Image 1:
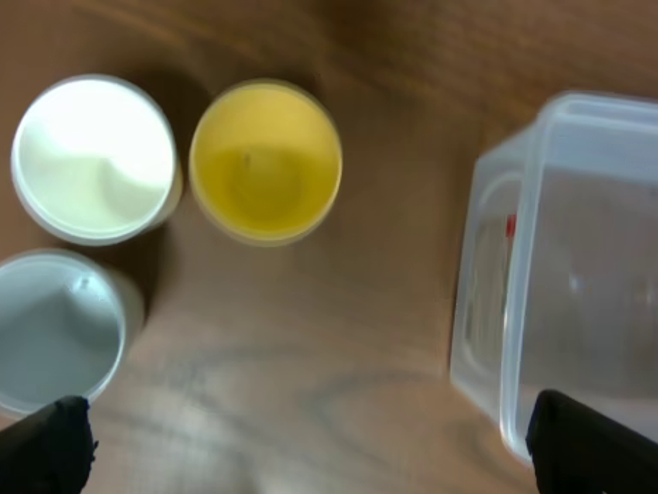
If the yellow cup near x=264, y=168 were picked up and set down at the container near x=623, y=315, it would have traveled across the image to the right.
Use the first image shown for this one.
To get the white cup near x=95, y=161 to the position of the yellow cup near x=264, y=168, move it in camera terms 106 mm to the right, 2 mm down and 18 mm forward.
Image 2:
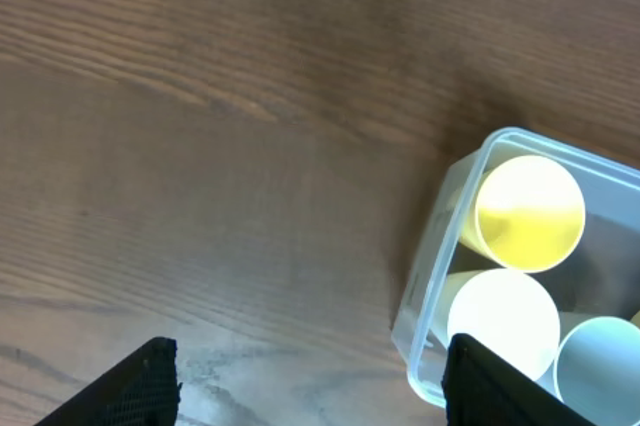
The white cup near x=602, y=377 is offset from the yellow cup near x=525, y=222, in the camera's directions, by 59 mm to the right, 113 mm down and 4 mm forward.
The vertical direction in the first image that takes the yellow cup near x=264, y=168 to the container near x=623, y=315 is down.
